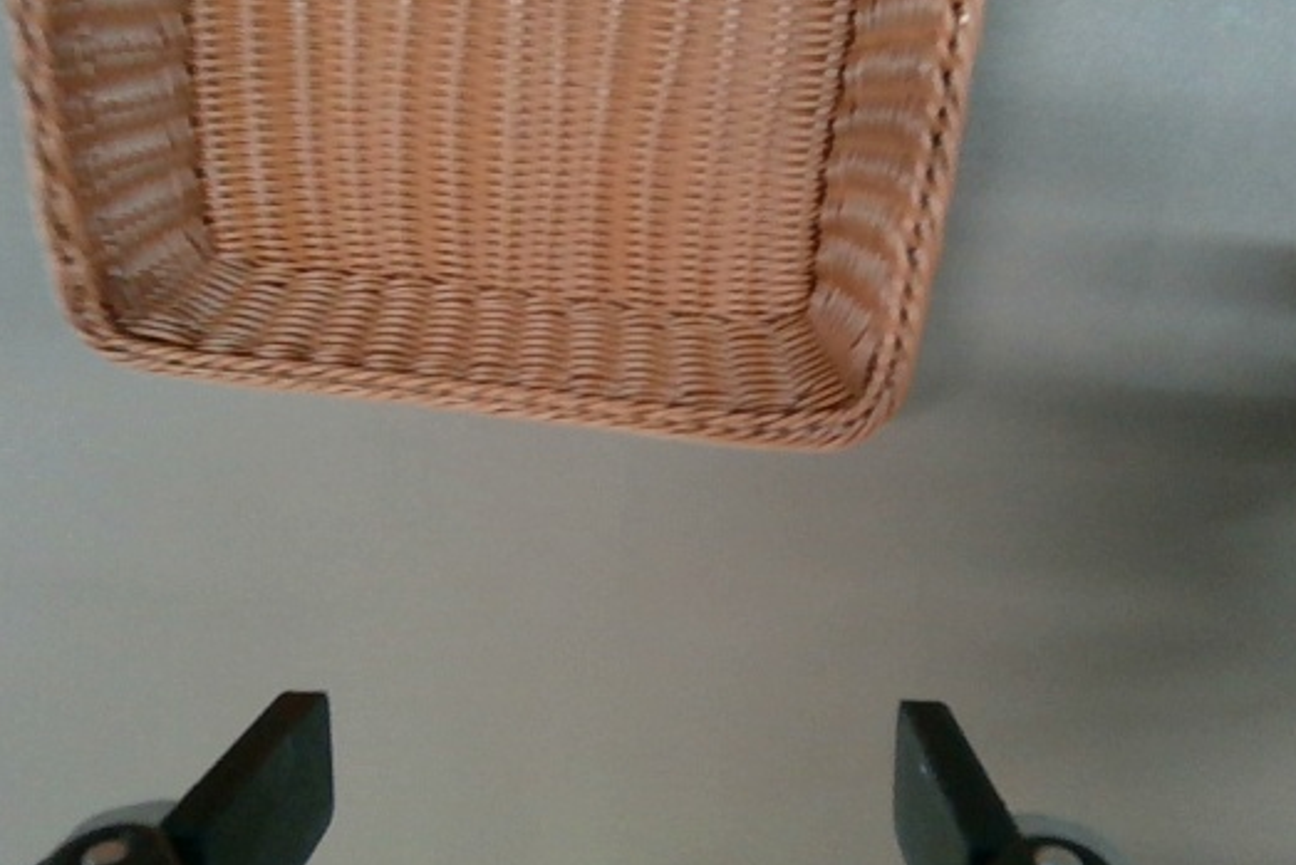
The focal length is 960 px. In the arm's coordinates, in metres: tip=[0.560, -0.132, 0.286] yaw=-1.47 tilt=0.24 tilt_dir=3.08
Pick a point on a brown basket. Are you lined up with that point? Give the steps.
Brown basket: at (534, 100)
Going straight down, the gripper lands at: (677, 328)
Error right in the picture ≈ -0.058 m
Error up in the picture ≈ 0.098 m
Picture right, in the arm's axes = (cos(yaw), sin(yaw)) = (cos(-1.47), sin(-1.47)) = (0.101, -0.995)
Picture up, in the arm's axes = (-sin(yaw), cos(yaw)) = (0.995, 0.101)
Move = error right * picture right + error up * picture up = -0.058 * (0.101, -0.995) + 0.098 * (0.995, 0.101) = (0.092, 0.068) m
Goal = tip + move = (0.560, -0.132) + (0.092, 0.068) = (0.652, -0.064) m
Length of the move = sqrt(0.092^2 + 0.068^2) = 0.114 m
Lined up (within 0.02 m)? 0.114 >= 0.02, so no
